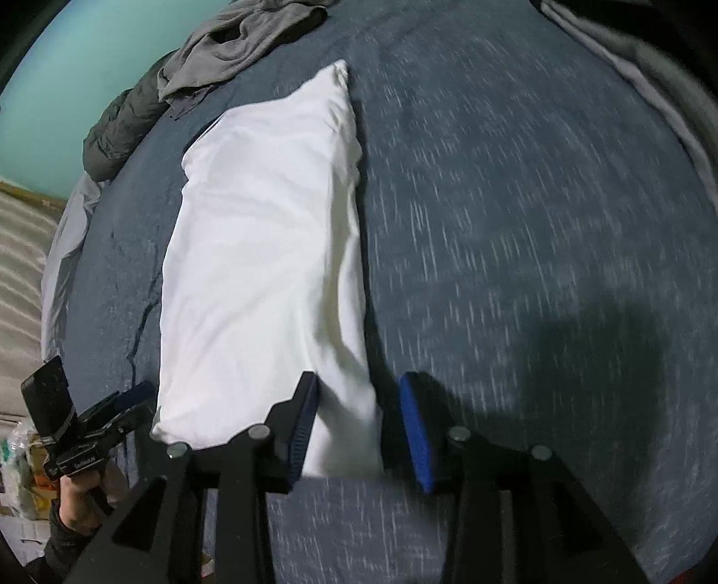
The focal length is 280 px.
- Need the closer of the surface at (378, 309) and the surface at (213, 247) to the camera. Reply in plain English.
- The surface at (378, 309), it seems.
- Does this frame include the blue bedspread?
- Yes
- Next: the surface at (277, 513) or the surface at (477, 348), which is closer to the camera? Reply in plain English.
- The surface at (477, 348).
